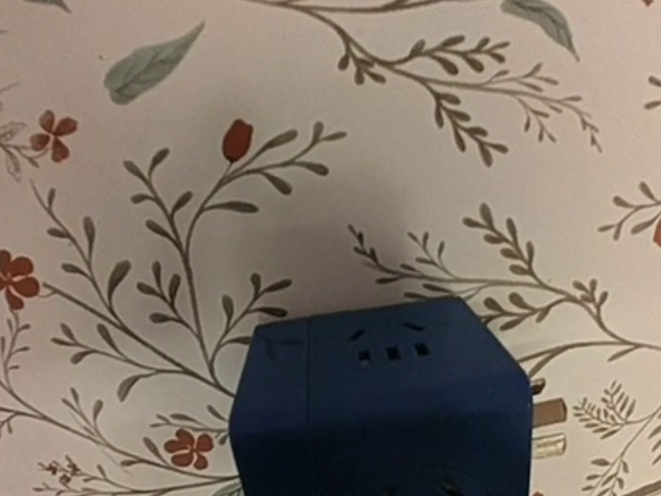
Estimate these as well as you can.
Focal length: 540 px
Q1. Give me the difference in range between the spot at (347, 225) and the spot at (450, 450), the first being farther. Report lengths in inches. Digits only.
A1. 1.9

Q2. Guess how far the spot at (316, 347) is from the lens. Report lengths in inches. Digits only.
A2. 5.2

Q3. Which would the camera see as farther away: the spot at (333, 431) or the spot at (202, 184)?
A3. spot at (202, 184)

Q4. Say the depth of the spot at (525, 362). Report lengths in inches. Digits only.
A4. 6.2

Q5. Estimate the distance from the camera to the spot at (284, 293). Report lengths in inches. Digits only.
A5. 5.9

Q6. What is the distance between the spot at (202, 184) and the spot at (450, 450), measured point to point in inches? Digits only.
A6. 3.7

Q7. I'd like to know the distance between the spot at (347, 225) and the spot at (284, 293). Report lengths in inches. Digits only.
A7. 1.0

